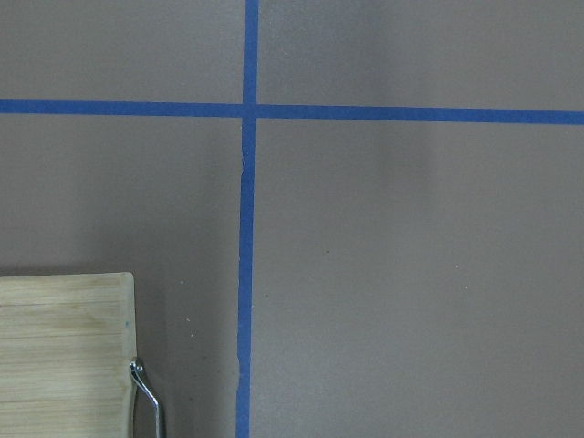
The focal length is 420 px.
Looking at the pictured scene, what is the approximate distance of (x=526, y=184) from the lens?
32.2 cm

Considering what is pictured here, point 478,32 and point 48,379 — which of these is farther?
point 478,32

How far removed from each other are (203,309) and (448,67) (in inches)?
10.25

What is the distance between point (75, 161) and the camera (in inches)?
12.32

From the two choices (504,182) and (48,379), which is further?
(504,182)

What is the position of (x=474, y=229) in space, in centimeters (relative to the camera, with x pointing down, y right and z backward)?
(0.9, 13.9, -32.1)

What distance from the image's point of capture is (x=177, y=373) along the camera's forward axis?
0.315 m

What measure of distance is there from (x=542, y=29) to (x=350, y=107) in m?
0.160

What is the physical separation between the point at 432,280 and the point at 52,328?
0.278 metres

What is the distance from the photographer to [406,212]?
32.0cm

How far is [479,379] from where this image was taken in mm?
322

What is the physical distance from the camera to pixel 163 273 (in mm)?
315

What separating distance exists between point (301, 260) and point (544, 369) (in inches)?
8.09

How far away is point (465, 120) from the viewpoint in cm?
32.0

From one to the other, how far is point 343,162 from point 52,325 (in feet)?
0.783

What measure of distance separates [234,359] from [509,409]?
0.214 m

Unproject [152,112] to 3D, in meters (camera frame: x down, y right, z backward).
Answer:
(-0.078, -0.104, -0.314)

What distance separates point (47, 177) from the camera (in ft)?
1.025

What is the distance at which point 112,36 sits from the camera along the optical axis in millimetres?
313

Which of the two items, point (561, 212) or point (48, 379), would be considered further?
point (561, 212)

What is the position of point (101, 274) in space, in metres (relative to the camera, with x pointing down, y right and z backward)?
(0.040, -0.134, -0.297)
